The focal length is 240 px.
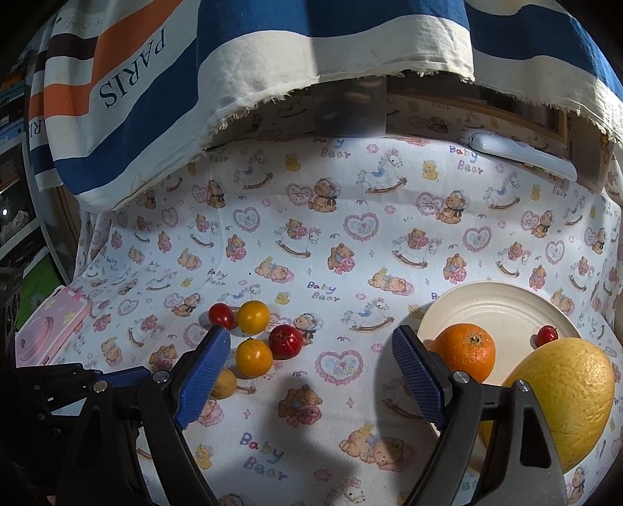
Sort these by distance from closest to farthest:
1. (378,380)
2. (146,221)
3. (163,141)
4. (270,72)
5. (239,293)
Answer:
(270,72) < (378,380) < (163,141) < (239,293) < (146,221)

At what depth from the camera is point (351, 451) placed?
11.2 cm

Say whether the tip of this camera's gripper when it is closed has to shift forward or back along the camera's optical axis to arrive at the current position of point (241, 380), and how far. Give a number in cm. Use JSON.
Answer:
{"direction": "forward", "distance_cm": 3.2}

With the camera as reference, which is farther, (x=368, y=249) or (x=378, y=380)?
(x=368, y=249)

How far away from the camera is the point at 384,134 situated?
0.215 meters

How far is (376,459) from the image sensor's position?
0.105m

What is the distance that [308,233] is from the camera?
0.260 m

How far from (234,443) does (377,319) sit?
0.513 feet

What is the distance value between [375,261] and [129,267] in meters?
0.392

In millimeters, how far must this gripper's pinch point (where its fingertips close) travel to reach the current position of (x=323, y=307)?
96

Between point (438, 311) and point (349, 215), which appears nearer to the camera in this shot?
point (438, 311)

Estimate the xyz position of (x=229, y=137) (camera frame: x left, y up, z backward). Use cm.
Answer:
(10.5, 15.9, -26.2)

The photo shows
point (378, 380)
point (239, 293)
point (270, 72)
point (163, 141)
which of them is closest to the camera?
point (270, 72)

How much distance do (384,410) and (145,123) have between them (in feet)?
1.096

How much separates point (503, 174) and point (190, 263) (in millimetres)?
389

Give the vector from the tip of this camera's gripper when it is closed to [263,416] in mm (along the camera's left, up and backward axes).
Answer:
(34, -69, -7)

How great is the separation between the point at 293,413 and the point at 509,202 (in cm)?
27.3

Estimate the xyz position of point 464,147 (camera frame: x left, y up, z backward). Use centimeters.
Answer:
(-14.8, 11.2, -17.7)

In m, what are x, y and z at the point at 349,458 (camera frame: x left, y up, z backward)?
(-0.023, -0.120, -0.108)

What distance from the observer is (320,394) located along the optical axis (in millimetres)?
151

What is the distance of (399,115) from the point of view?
260 mm

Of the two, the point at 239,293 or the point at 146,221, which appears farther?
the point at 146,221

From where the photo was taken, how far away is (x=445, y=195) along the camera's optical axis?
0.648 ft

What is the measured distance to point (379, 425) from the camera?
12.5 centimetres

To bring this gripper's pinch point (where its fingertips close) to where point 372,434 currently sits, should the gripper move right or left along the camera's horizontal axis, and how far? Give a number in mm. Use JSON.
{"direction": "right", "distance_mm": 38}

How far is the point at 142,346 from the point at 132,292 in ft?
0.370

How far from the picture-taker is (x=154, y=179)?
0.197 meters
